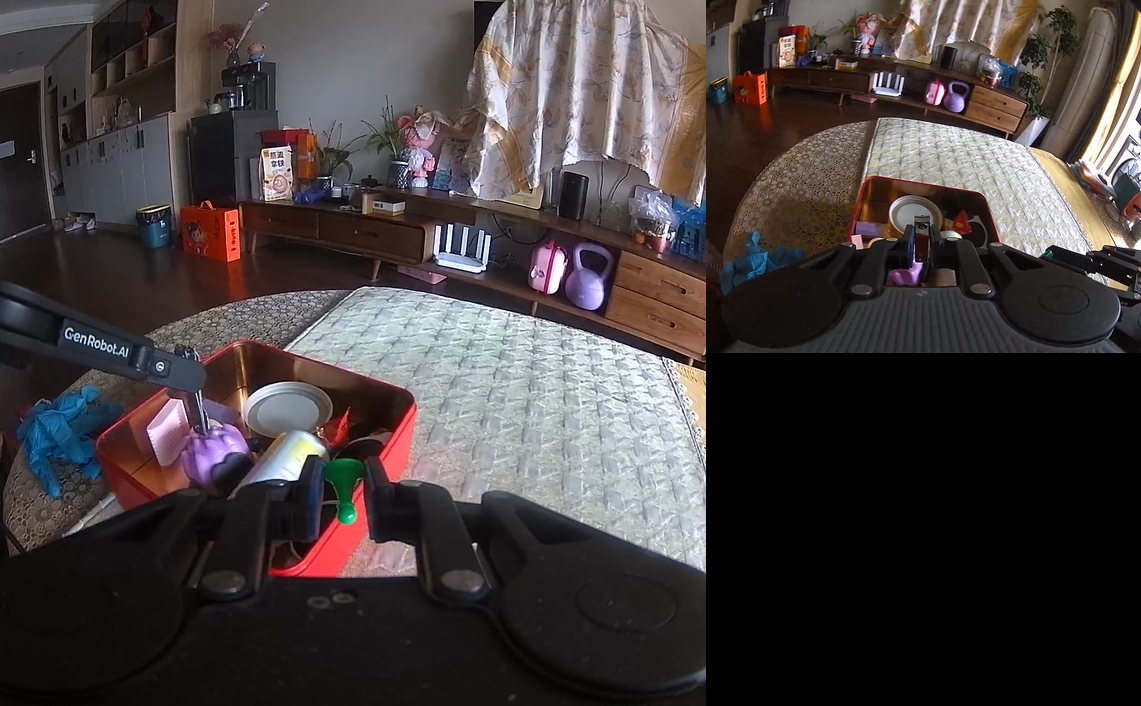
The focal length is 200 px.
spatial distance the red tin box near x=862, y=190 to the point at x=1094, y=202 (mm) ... 726
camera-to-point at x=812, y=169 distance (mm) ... 350
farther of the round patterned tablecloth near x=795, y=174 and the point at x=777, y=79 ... point at x=777, y=79
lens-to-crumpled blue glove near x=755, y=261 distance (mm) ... 164
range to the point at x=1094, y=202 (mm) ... 515
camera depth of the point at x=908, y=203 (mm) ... 300
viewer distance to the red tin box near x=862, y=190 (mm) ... 255
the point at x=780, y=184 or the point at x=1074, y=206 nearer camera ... point at x=780, y=184
